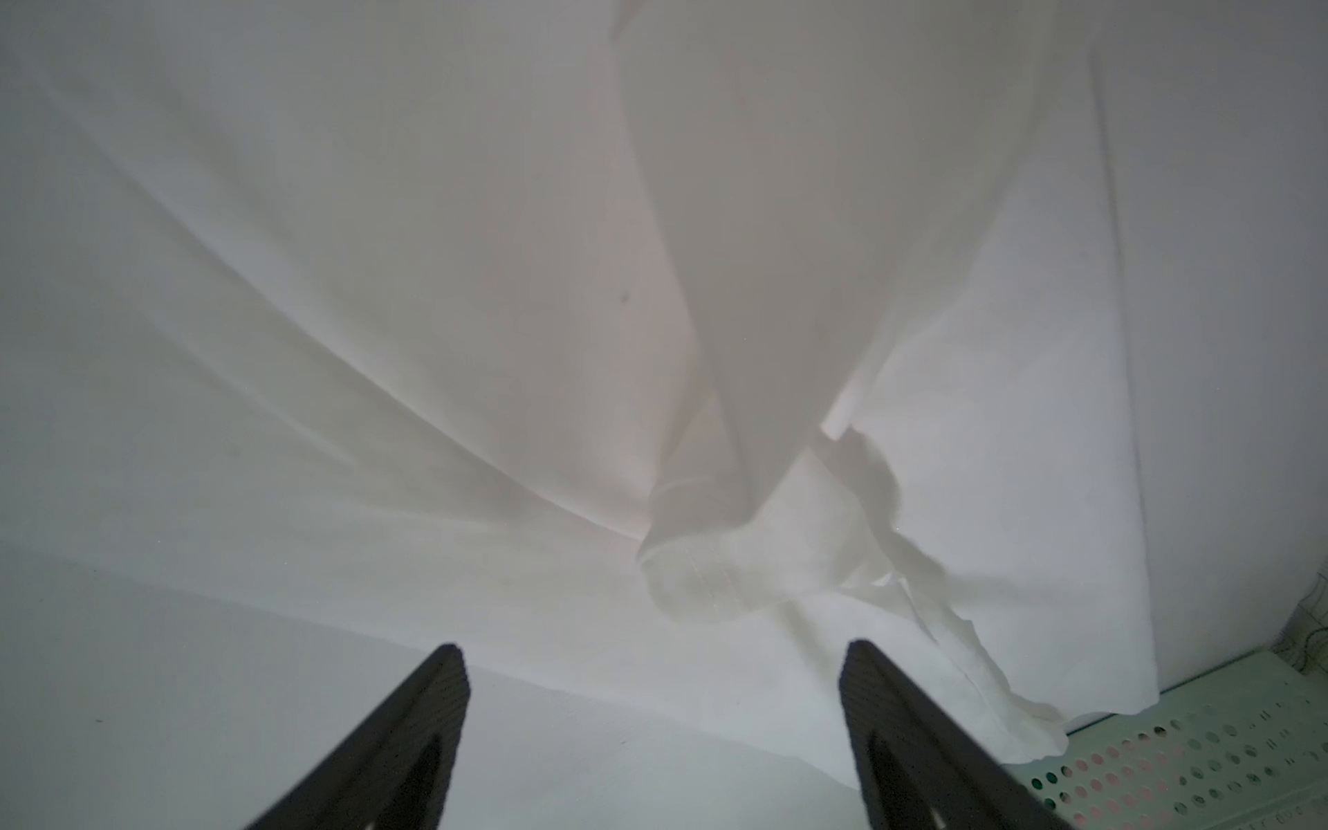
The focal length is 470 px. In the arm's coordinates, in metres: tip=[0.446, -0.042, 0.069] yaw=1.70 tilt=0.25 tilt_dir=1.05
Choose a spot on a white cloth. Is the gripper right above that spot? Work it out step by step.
White cloth: pixel (357, 373)
Spot straight below the gripper: (616, 462)
Error right in the image: about -0.060 m
Error up in the image: about 0.038 m
Image right, in the arm's axes = (cos(yaw), sin(yaw)) = (cos(1.70), sin(1.70)) = (-0.129, 0.992)
Image up, in the arm's axes = (-sin(yaw), cos(yaw)) = (-0.992, -0.129)
Move = error right * image right + error up * image up = -0.060 * (-0.129, 0.992) + 0.038 * (-0.992, -0.129) = (-0.030, -0.064) m
Target = tip + move = (0.446, -0.042) + (-0.030, -0.064) = (0.416, -0.106) m
Distance to move = sqrt((-0.030)^2 + (-0.064)^2) = 0.071 m
Lined up (within 0.02 m)? 0.071 >= 0.02, so no
